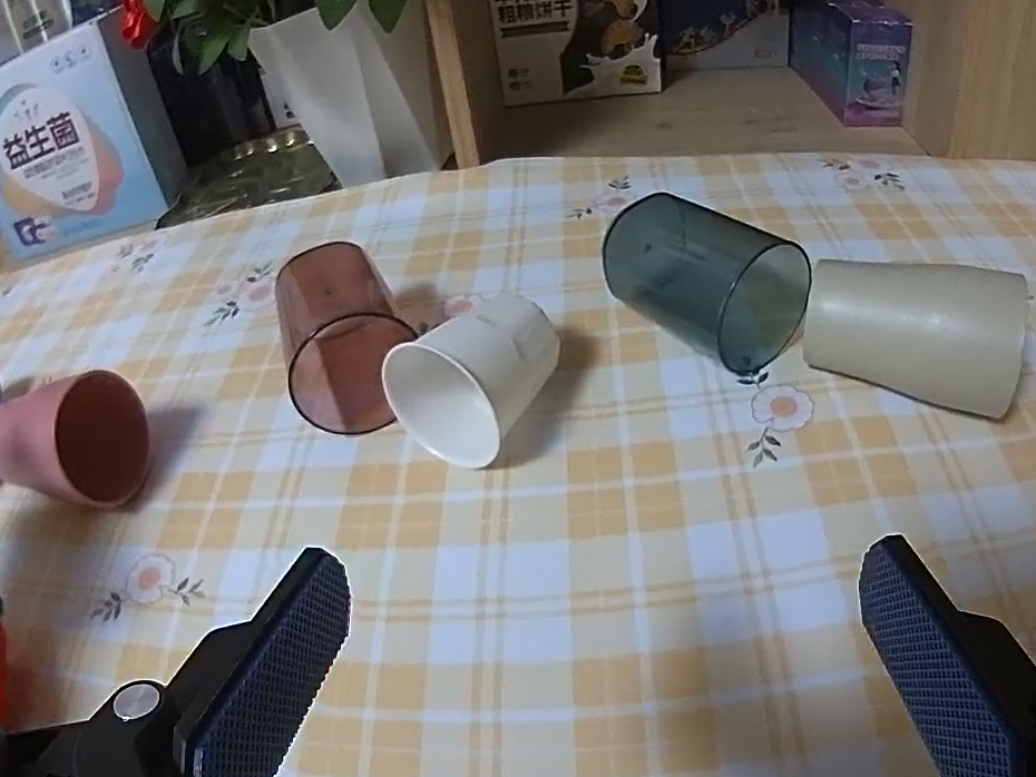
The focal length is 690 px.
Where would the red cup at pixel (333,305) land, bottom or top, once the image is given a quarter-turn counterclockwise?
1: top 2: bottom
2
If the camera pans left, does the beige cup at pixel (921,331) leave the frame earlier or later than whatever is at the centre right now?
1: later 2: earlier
2
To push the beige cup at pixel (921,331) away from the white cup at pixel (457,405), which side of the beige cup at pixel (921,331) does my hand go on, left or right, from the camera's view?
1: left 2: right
1
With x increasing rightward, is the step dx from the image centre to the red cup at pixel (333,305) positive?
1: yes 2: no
2
